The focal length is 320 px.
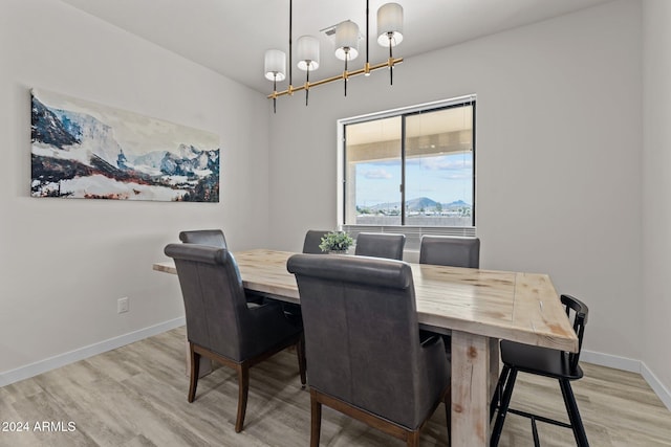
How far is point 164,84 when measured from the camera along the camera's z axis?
121 inches

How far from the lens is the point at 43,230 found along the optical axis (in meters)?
2.32

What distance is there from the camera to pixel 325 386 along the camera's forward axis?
53.7 inches

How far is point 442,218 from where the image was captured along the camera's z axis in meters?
3.19

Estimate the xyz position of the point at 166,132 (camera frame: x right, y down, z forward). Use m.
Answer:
(-1.64, -0.88, 3.08)

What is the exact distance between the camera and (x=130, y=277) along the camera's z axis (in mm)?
2863

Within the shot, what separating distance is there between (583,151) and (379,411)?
8.21ft

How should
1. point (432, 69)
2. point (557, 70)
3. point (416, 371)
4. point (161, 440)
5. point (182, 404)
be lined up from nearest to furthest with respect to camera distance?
1. point (416, 371)
2. point (161, 440)
3. point (182, 404)
4. point (557, 70)
5. point (432, 69)

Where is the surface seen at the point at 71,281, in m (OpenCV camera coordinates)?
(-2.05, 0.45, 2.48)

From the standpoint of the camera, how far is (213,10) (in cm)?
248

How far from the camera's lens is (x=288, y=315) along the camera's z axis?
7.07ft

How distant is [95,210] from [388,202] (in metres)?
2.72

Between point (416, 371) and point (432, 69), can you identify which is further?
point (432, 69)

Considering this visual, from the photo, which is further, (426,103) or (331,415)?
(426,103)

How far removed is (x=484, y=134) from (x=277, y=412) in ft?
8.98

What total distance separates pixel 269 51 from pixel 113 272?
224 centimetres

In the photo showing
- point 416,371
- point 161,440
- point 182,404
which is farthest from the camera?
point 182,404

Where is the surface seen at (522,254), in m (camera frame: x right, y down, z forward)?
(1.59, 0.27, 2.71)

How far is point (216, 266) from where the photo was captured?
61.5 inches

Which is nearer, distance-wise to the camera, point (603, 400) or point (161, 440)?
point (161, 440)

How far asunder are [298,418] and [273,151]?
3.31 meters

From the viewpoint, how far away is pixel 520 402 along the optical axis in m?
1.95

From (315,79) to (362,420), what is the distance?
3.53m
